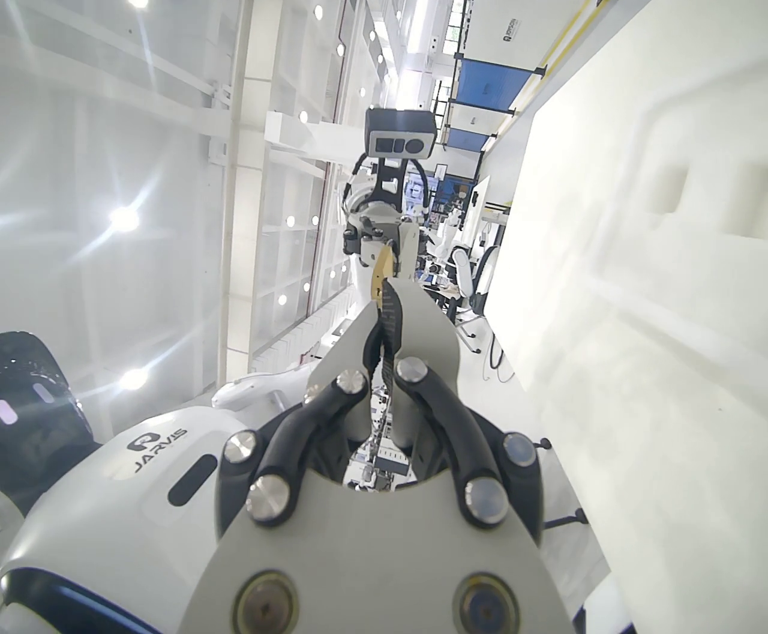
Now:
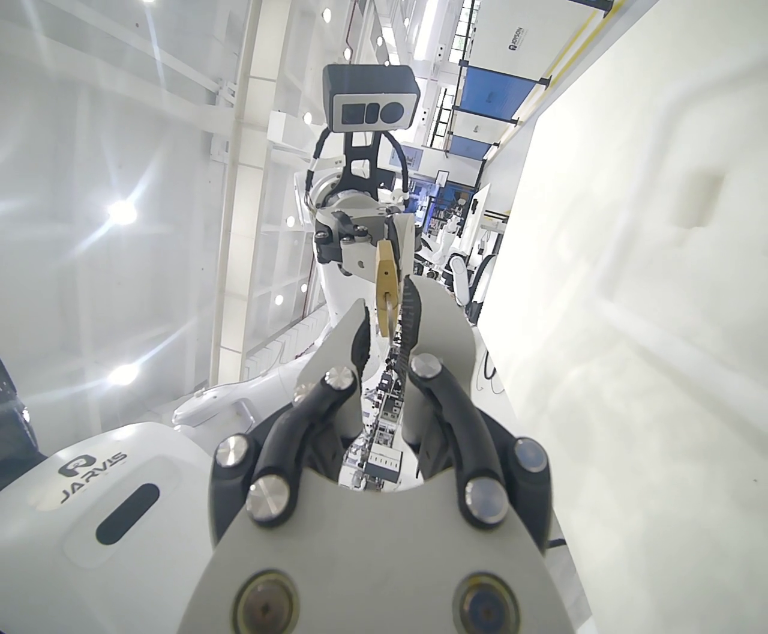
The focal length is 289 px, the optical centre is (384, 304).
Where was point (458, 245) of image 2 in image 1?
[460, 238]
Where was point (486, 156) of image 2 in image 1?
[484, 147]
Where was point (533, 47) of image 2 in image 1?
[527, 38]
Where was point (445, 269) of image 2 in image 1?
[448, 262]
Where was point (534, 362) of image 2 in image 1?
[538, 339]
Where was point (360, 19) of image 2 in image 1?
[351, 15]
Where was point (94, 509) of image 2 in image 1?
[164, 476]
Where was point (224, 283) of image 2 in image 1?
[228, 284]
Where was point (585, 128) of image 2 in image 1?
[577, 126]
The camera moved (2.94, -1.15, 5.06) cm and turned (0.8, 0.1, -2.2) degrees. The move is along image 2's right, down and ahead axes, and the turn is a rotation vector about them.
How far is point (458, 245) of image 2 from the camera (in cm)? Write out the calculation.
Match in image 1: (460, 238)
Lens distortion: small
With the camera's turn undone = (460, 238) rotated by (-0.8, -0.1, 2.2) degrees = (462, 245)
Shift in x = 462 - 458 = 4 px, too small to triangulate
Estimated depth: about 286.2 cm
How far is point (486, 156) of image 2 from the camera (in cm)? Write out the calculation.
Match in image 1: (484, 147)
Lens distortion: small
With the camera's turn undone = (484, 147) rotated by (-0.8, -0.1, 2.2) degrees = (489, 156)
Shift in x = 489 - 486 = 3 px, too small to triangulate
Estimated depth: about 524.9 cm
